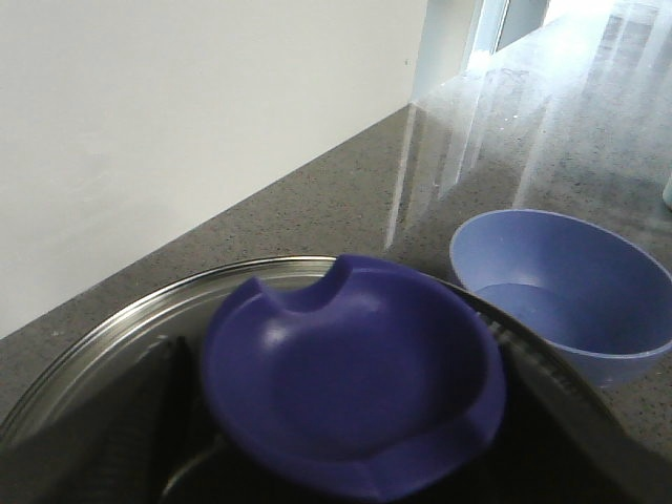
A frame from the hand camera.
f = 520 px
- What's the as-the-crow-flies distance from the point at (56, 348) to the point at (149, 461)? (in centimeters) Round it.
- 30 cm
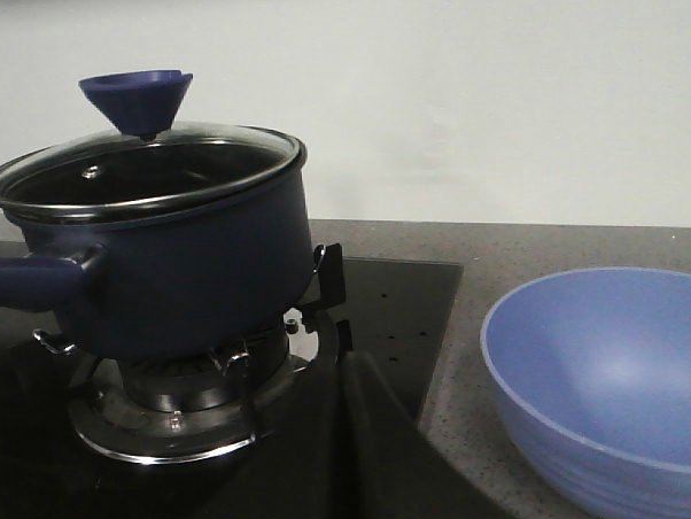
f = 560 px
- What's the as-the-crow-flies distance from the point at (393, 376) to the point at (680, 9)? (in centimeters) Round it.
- 38 cm
